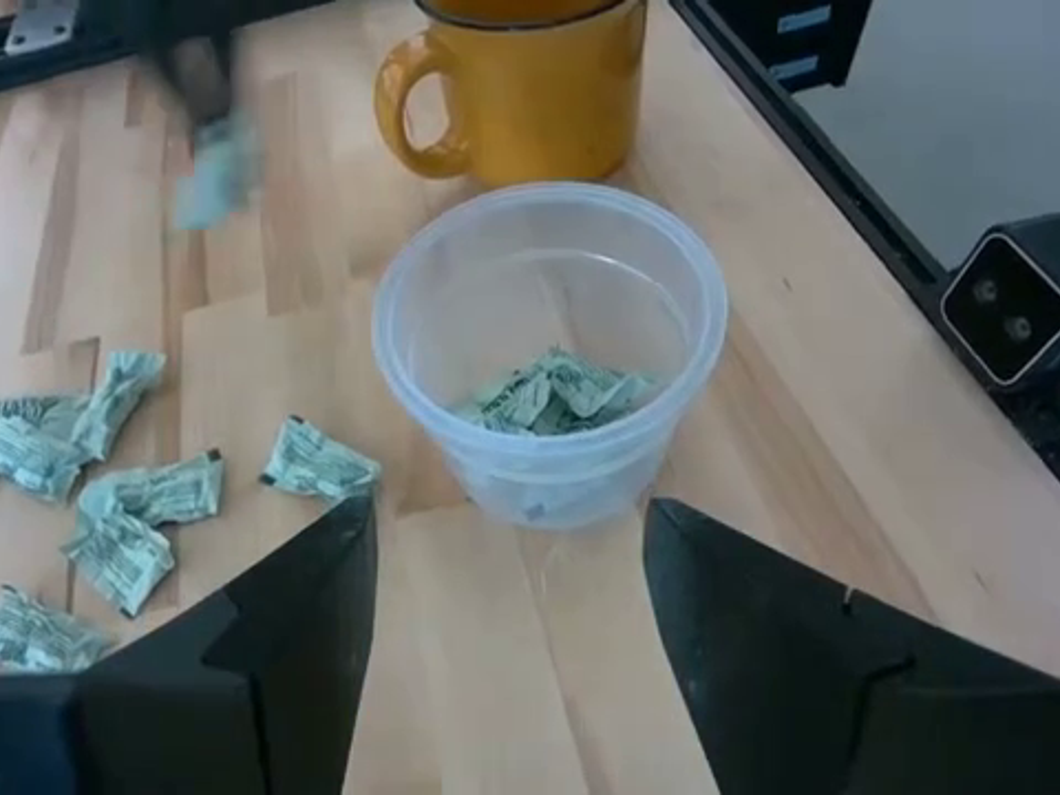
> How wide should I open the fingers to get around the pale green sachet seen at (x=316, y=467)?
24 millimeters
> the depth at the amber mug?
302 millimeters
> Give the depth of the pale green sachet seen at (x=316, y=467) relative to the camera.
285 millimeters
